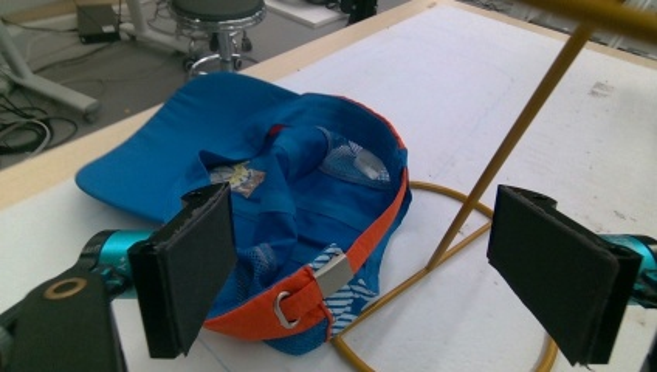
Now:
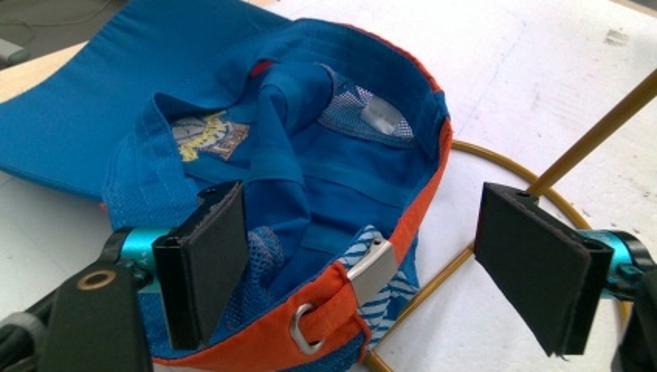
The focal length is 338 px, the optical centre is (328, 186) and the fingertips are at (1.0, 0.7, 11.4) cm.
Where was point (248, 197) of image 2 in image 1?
[257, 223]
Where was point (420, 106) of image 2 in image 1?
[392, 158]
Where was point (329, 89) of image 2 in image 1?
[324, 145]
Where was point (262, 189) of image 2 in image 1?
[267, 219]
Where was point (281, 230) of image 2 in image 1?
[276, 245]
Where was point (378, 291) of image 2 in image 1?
[339, 290]
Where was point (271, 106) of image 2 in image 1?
[276, 160]
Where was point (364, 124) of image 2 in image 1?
[356, 171]
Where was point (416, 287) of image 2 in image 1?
[374, 292]
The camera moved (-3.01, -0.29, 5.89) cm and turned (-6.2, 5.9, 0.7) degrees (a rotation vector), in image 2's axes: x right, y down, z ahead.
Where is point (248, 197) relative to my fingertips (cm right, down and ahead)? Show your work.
Same point in image 1: (257, 223)
Lens distortion: small
Without the rotation = (257, 223) rotated by (6.2, -5.9, -0.7) degrees = (221, 188)
Shift in x = 221 - 248 = -27 px
Pixels from centre = 221 - 328 = -107 px
Depth = (focal length * move right - pixels from centre * move ahead) / shift = (338 * (-3.01) - (-107) * 5.89) / (-27) = (-1017.38 - (-630.23)) / (-27) = -387.15 / (-27) = 14.3 cm
Right of the camera = (x - centre x) * depth / focal length = (248 - 328) * 14.3 / 338 = -3.4 cm
Down from the camera = (y - centre y) * depth / focal length = (197 - 186) * 14.3 / 338 = 0.5 cm
From the fingertips = (right, down, depth) - fingertips = (-3.4, 0.5, 14.3) - (1.0, 0.7, 11.4) = (-4.4, -0.2, 2.9) cm
Is that point where the fingertips would close? no
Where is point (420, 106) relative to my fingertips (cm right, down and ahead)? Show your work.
Same point in image 1: (392, 158)
Lens distortion: small
Without the rotation = (392, 158) rotated by (6.2, -5.9, -0.7) degrees = (357, 121)
Shift in x = 357 - 420 = -63 px
Pixels from centre = 357 - 328 = 29 px
Depth = (focal length * move right - pixels from centre * move ahead) / shift = (338 * (-3.01) - 29 * 5.89) / (-63) = (-1017.38 - 170.81) / (-63) = -1188.19 / (-63) = 18.9 cm
Right of the camera = (x - centre x) * depth / focal length = (420 - 328) * 18.9 / 338 = 5.1 cm
Down from the camera = (y - centre y) * depth / focal length = (106 - 186) * 18.9 / 338 = -4.5 cm
From the fingertips = (right, down, depth) - fingertips = (5.1, -4.5, 18.9) - (1.0, 0.7, 11.4) = (4.1, -5.2, 7.5) cm
Is that point where the fingertips would close? no
